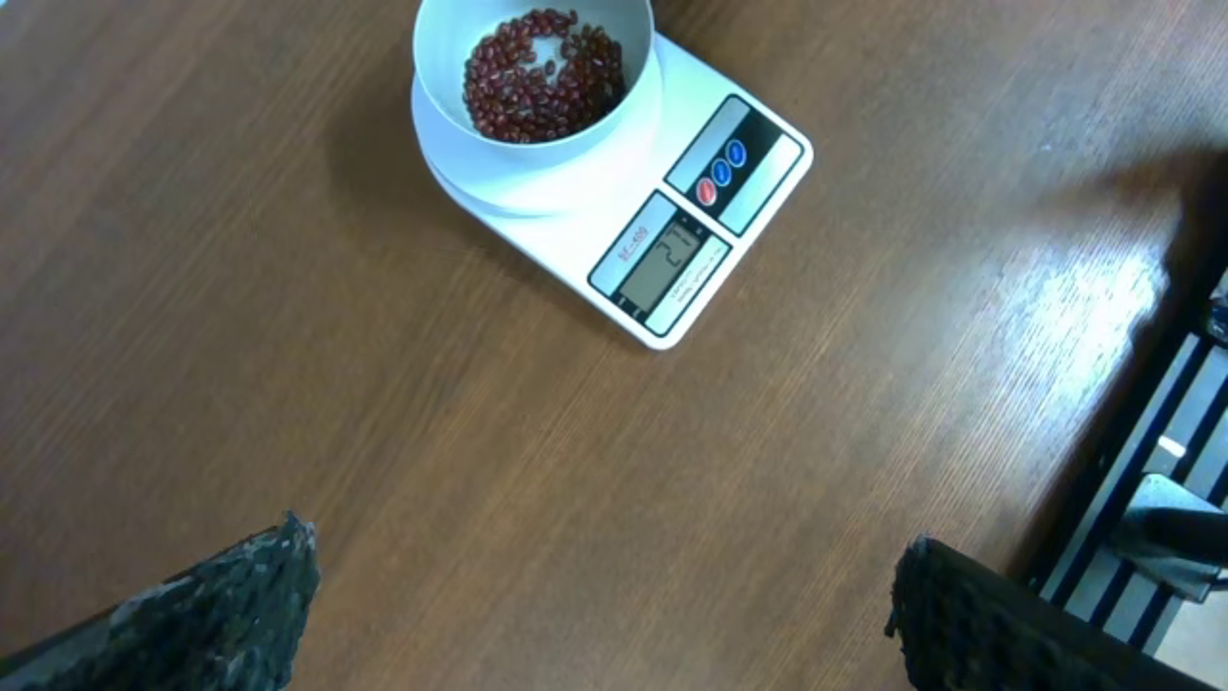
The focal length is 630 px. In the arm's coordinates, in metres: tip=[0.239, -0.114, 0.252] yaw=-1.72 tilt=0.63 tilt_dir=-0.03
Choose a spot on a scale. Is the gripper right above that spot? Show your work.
Scale: at (637, 219)
Where the gripper would land: (651, 483)
Gap right in the image: about -0.008 m
Gap up in the image: about 0.147 m
Image right, in the arm's axes = (cos(yaw), sin(yaw)) = (cos(-1.72), sin(-1.72)) = (-0.149, -0.989)
Image up, in the arm's axes = (-sin(yaw), cos(yaw)) = (0.989, -0.149)
Move = gap right * image right + gap up * image up = -0.008 * (-0.149, -0.989) + 0.147 * (0.989, -0.149) = (0.147, -0.014) m
New position = tip + move = (0.239, -0.114) + (0.147, -0.014) = (0.386, -0.128) m
Distance to move = sqrt(0.147^2 + (-0.014)^2) = 0.148 m
Lined up (within 0.02 m)? 0.148 >= 0.02, so no
